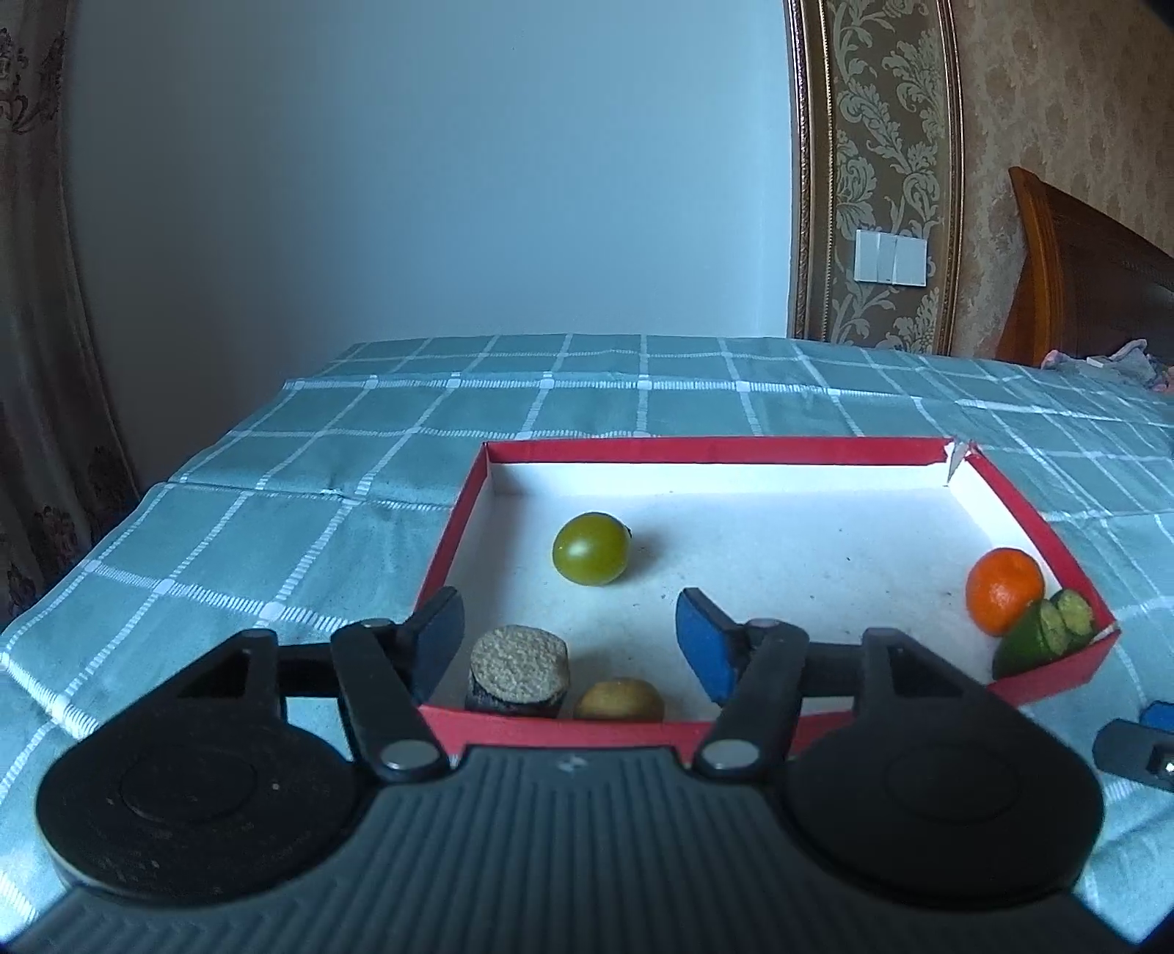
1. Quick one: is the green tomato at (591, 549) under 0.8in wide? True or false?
false
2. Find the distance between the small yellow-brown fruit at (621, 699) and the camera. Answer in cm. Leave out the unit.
16.5
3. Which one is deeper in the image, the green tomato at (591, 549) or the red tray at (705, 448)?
red tray
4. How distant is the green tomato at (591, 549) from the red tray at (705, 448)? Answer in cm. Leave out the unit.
11.4
